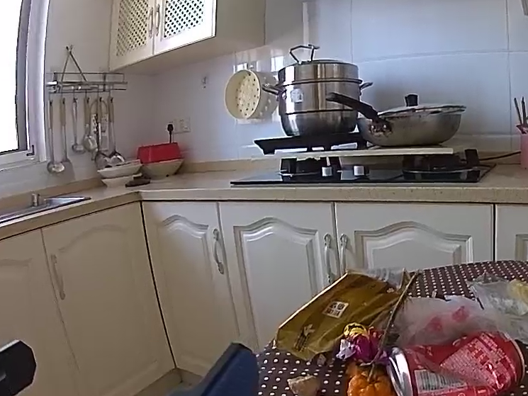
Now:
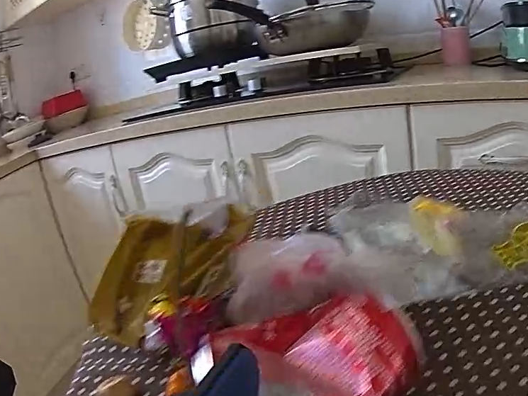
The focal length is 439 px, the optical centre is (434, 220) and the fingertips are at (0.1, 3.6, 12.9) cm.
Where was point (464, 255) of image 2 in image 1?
out of view
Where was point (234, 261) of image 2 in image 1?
[401, 308]
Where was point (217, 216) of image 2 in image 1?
[397, 278]
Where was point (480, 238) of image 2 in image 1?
out of view
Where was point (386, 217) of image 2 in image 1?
[500, 290]
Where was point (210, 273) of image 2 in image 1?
[381, 314]
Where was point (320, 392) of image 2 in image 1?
[468, 381]
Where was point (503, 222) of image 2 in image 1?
out of view
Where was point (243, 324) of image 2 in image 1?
[412, 346]
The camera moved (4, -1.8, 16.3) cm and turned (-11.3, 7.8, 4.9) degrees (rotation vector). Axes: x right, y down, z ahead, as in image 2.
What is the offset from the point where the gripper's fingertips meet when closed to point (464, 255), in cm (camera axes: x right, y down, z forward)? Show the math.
Same point in image 1: out of view, so can't triangulate
Depth by eye ≈ 28.5 cm
Right of the camera = (x - centre x) · depth / focal length = (464 - 434) · 28.5 / 439 = 1.9 cm
Down from the camera = (y - centre y) · depth / focal length = (255 - 220) · 28.5 / 439 = 2.3 cm
Offset = (right, down, depth) - fingertips = (1.9, 2.3, 28.5) - (0.1, 3.6, 12.9) = (1.8, -1.3, 15.6) cm
Between the fingers? no
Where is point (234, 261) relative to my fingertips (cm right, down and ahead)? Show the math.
Same point in image 1: (401, 308)
Lens distortion: too large to triangulate
Depth by eye ≈ 24.8 cm
Right of the camera ≈ -12.2 cm
Down from the camera ≈ 2.6 cm
Offset = (right, down, depth) - fingertips = (-12.2, 2.6, 24.8) - (0.1, 3.6, 12.9) = (-12.3, -1.0, 11.9) cm
Between the fingers? no
